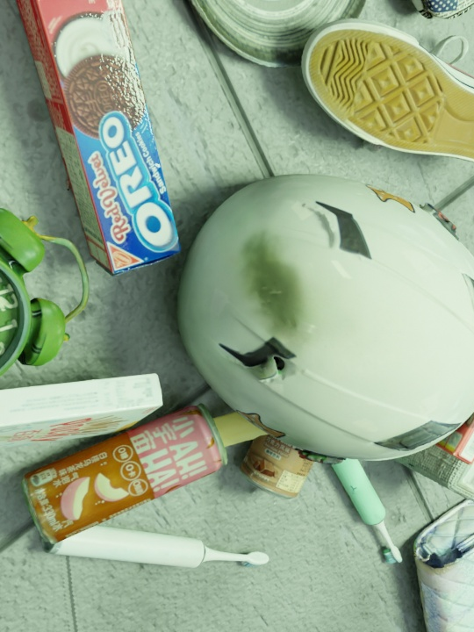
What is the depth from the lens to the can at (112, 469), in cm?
62.7
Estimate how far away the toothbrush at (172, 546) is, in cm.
70.3
